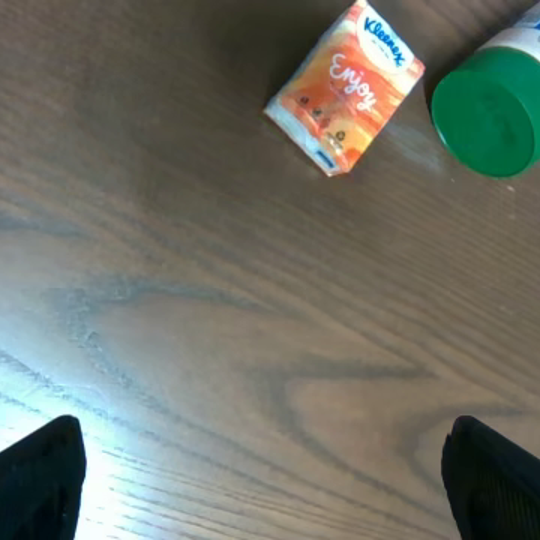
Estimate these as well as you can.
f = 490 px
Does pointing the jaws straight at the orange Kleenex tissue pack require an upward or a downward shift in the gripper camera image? up
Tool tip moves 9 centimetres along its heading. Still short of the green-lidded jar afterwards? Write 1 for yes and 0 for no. 1
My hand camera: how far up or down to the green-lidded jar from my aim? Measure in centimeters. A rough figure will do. up 5 centimetres
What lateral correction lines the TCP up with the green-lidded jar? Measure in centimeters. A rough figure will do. right 13 centimetres
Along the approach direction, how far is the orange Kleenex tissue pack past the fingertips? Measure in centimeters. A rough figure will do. about 18 centimetres
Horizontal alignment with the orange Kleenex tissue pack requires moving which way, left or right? right
